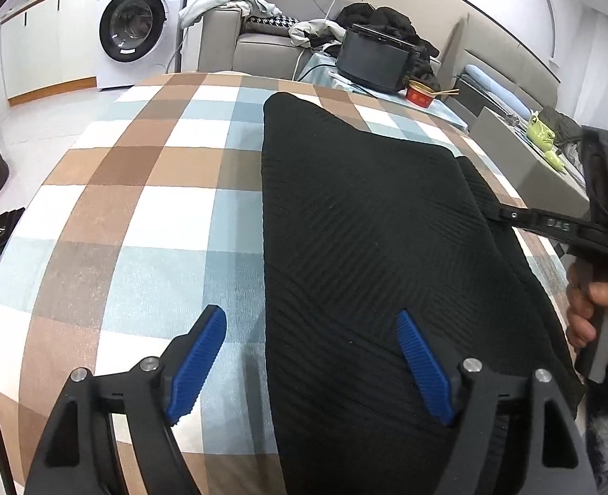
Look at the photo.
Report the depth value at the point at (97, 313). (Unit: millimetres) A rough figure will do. About 128mm.
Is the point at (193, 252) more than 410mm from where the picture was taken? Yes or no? No.
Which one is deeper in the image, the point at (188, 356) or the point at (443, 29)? The point at (443, 29).
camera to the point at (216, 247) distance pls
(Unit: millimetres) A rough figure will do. About 183mm.
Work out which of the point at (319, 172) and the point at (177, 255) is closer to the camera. The point at (177, 255).
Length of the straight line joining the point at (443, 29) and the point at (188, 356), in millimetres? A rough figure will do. About 3312mm.
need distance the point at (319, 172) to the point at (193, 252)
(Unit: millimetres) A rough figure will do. About 111mm.
